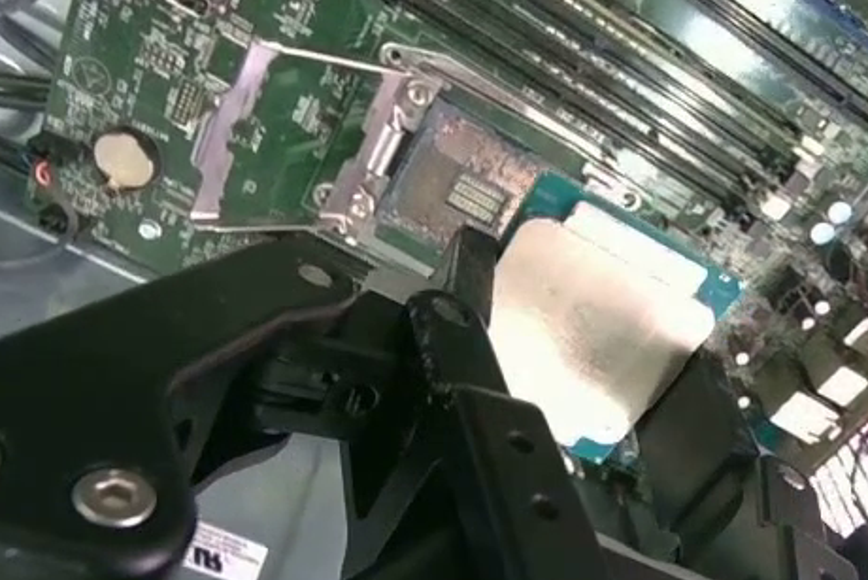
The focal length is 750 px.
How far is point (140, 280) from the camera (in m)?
0.283
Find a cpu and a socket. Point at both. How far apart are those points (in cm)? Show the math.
Cpu: pixel (589, 335), depth ≈ 14.4 cm
Socket: pixel (463, 191), depth ≈ 26.8 cm
Difference across the image ≈ 6.6 cm
Depth difference = 26.8 − 14.4 = 12.4 cm
Total distance = √(difference across the image² + depth difference²) = √(6.6² + 12.4²) = 14.0 cm
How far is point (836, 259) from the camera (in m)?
0.281
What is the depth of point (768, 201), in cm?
25.4
